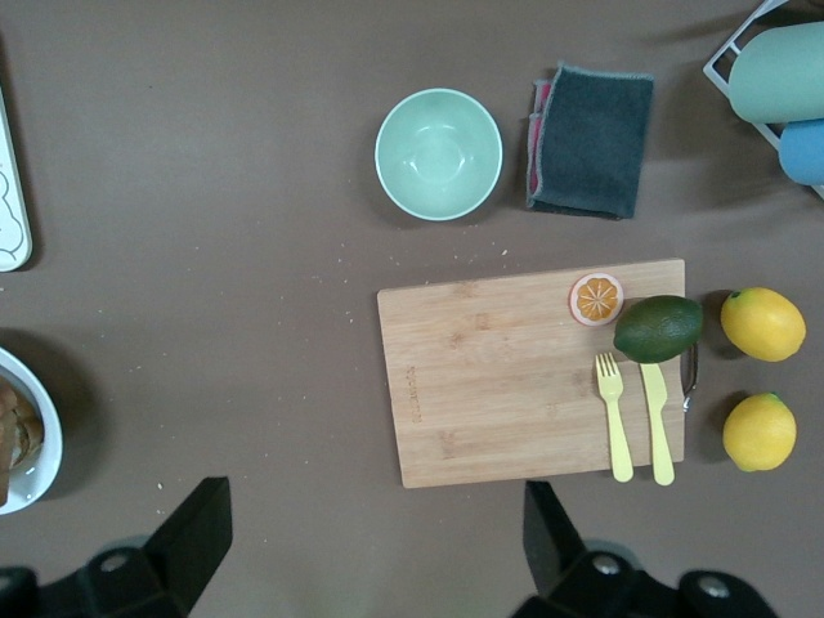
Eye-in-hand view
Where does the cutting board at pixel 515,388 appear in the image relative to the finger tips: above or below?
above

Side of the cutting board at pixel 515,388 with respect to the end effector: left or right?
right

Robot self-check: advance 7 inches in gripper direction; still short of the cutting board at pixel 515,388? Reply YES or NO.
YES

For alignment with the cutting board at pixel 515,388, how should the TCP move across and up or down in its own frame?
5.0 inches to the right; 2.8 inches down

